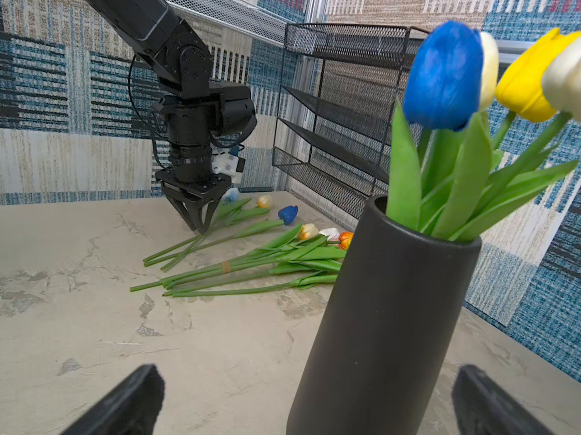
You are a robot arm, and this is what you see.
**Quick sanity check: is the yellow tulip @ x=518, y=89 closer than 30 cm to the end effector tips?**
yes

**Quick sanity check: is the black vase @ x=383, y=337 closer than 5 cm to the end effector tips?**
no

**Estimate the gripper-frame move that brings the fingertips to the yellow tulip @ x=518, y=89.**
right 11.7 cm, up 6.9 cm, forward 11.4 cm

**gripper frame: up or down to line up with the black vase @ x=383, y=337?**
down

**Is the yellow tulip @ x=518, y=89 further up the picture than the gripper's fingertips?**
yes

